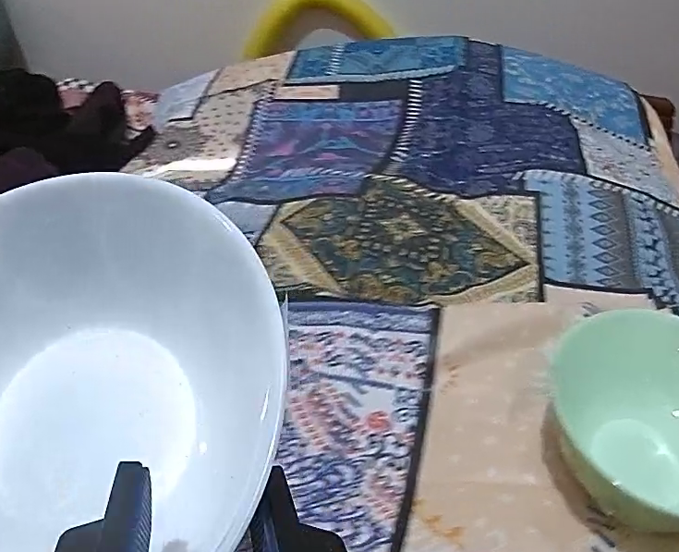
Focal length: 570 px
Input: How far apart are pixel (215, 331) and pixel (644, 78) in real space, point to point? Tell me briefly.
Output: 1659 mm or so.
Input: What's the z-distance of pixel (102, 257) from the camera? Tell me briefly.
Output: Depth: 161 mm.
Input: Say how far pixel (597, 363) is from pixel (239, 263). Tell me briefly.
Output: Roughly 249 mm.
Input: Say whether pixel (215, 331) sits closer to the lens than pixel (35, 25) does. Return a boolean.
Output: True
Input: Is pixel (328, 195) nearer the camera than pixel (597, 363), or is it the reverse? Tell me briefly.
Output: The nearer one is pixel (597, 363).
